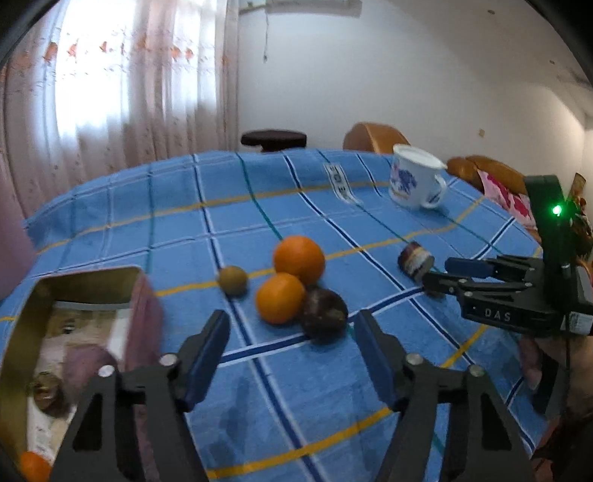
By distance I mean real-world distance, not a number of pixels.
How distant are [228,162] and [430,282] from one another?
326 millimetres

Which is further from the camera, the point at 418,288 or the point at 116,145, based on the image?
the point at 116,145

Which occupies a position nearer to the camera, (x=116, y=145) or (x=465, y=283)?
(x=465, y=283)

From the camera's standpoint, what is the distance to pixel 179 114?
1.313 meters

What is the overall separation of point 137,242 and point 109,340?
0.146 m

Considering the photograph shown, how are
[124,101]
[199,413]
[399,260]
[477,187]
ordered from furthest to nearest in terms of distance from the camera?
[477,187] > [124,101] > [399,260] > [199,413]

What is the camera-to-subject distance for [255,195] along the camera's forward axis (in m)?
0.347

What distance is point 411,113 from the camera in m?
1.989

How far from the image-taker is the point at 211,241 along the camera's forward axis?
0.836 feet

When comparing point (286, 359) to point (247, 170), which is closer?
point (286, 359)

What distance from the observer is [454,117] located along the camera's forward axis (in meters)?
1.884

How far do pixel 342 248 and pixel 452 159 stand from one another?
8.688 ft

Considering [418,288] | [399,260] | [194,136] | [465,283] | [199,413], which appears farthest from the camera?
[194,136]

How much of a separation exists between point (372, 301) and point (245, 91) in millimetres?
2570

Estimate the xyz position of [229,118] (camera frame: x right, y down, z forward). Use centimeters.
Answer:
(-66.9, -125.1, 203.1)

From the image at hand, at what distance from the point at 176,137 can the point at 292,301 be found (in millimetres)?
1645

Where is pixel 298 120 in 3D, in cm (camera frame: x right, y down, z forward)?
(2.4, -129.0, 221.5)

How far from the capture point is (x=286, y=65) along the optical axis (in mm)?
1884

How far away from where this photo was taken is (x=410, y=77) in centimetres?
176.1

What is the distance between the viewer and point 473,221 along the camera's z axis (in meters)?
0.324

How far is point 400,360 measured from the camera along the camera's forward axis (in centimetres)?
7.2

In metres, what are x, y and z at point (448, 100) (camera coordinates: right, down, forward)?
(1.687, -1.600, 1.791)

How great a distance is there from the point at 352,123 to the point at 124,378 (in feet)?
8.421
